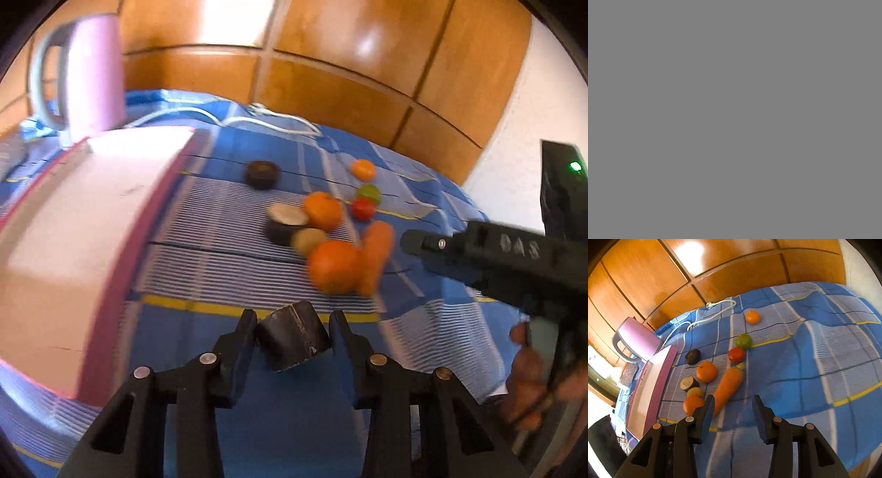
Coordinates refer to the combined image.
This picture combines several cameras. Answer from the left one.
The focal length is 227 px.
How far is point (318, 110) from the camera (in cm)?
44.9
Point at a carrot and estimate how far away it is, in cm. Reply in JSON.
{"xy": [375, 255], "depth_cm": 17.9}
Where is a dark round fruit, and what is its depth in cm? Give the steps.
Location: (262, 174)
Edge pixels: (244, 171), (279, 179)
Size in pixels = √((279 − 244)² + (179 − 171)²) = 36 px
True size ≈ 3.7 cm
Depth = focal length × true size / size in pixels = 227 × 3.7 / 36 = 23.3 cm
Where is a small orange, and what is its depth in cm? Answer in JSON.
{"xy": [363, 169], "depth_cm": 31.1}
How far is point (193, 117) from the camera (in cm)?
33.3
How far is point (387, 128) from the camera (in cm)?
48.8
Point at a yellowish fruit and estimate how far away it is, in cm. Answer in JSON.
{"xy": [309, 239], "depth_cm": 16.7}
